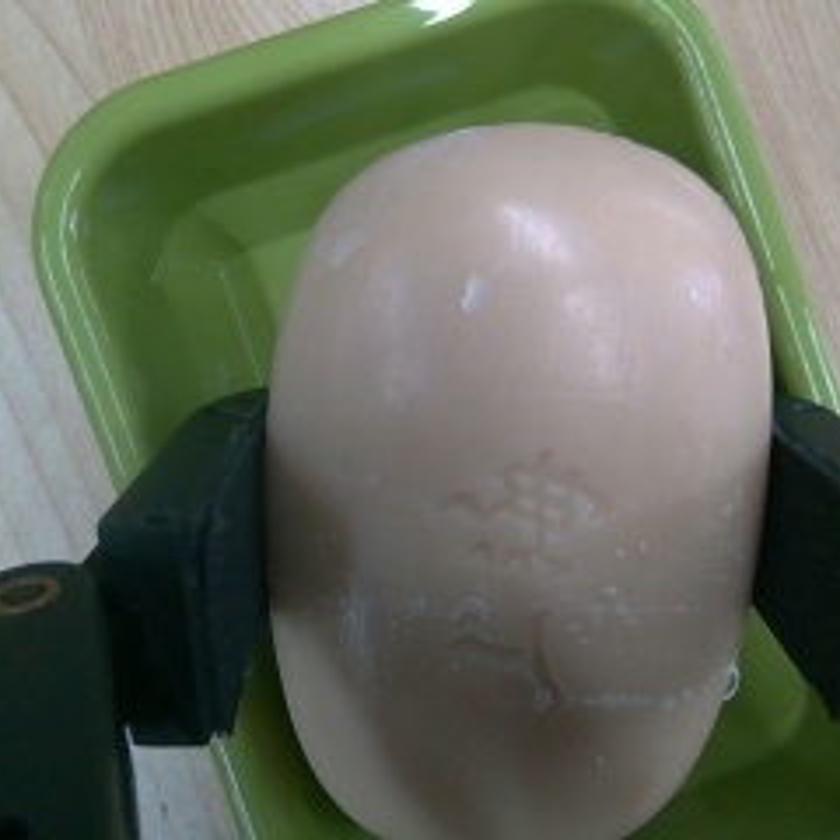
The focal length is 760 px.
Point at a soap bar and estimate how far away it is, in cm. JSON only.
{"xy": [519, 418], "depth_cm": 7.4}
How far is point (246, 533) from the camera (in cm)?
8.1
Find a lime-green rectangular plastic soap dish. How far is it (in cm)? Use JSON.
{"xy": [201, 166], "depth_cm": 10.4}
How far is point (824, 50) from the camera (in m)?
0.135
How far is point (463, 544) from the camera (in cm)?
7.6
